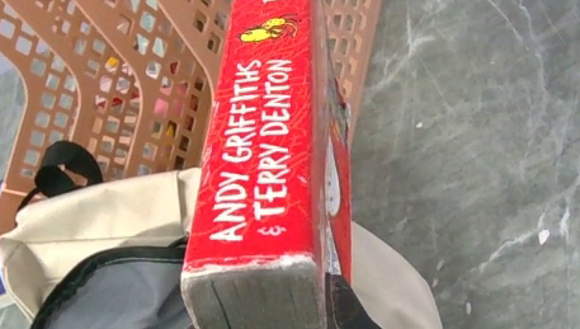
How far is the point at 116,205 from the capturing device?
0.430 meters

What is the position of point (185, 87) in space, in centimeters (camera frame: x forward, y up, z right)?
(53.9, 7.3, -9.8)

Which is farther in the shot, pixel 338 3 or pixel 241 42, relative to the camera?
pixel 338 3

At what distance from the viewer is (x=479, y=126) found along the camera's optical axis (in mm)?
433

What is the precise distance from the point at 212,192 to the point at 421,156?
0.391m

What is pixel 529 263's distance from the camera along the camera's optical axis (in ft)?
1.266

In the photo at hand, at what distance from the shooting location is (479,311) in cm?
39.3

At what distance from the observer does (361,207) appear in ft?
1.515

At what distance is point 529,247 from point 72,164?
1.152 ft

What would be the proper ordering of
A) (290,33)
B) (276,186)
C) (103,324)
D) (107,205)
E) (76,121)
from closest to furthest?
(276,186) < (290,33) < (103,324) < (107,205) < (76,121)

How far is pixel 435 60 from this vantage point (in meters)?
0.468

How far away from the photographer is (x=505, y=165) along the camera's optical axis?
415mm

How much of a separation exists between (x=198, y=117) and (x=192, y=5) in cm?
15.8

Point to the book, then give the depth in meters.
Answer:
(268,141), 0.082 meters

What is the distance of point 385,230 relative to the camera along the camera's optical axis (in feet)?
1.465

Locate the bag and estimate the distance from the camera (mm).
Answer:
(100,292), 395 mm

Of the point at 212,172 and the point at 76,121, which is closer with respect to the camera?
the point at 212,172

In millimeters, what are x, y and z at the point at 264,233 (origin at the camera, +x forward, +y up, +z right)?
(70, -9, -3)

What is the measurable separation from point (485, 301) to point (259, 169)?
363 millimetres
